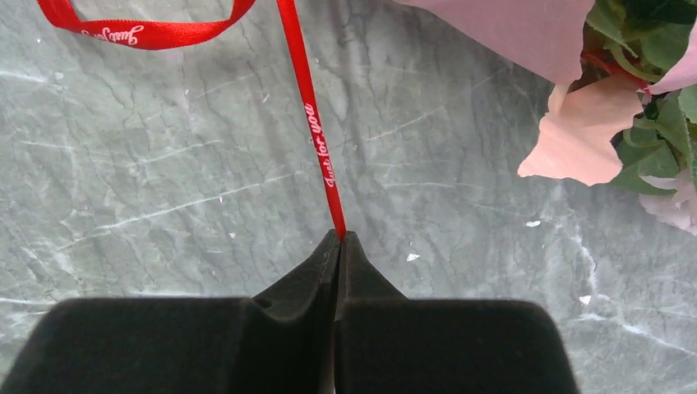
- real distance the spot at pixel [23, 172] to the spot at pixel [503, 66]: 19.9 cm
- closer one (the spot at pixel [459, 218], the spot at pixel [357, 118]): the spot at pixel [357, 118]
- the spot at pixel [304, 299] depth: 7.9 cm
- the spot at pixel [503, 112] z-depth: 16.1 cm
